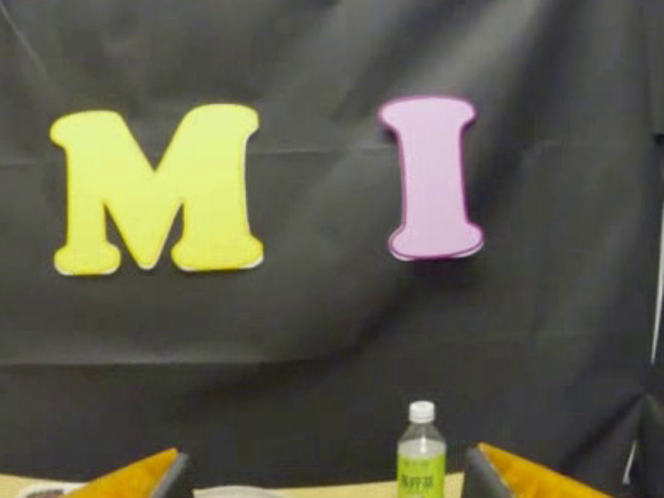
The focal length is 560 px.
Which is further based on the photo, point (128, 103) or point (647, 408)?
point (647, 408)

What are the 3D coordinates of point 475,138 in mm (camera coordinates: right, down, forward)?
(256, -222, 932)

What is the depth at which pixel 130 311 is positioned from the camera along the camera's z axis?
866mm

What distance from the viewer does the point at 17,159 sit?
2.623ft

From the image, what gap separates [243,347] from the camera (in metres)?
0.897

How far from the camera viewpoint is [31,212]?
81.6 centimetres

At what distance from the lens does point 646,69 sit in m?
0.948

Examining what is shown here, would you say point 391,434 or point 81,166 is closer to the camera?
point 81,166

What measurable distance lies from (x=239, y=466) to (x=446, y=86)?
33.91 inches

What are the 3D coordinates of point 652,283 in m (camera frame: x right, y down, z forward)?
(0.640, 0.080, 0.955)

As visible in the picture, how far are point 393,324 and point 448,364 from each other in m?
0.133

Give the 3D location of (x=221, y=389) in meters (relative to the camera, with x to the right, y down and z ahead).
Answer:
(-0.189, 0.273, 0.892)

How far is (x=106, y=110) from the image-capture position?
2.752 feet

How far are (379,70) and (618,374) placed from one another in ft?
2.645

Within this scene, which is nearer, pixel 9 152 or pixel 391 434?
pixel 9 152

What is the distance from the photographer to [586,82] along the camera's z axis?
952mm

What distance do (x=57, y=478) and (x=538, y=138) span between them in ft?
3.791

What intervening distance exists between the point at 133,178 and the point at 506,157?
0.650 meters

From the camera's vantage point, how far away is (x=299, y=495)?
29.96 inches

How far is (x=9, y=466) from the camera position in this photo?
0.815m

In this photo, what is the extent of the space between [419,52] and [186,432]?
0.876 meters
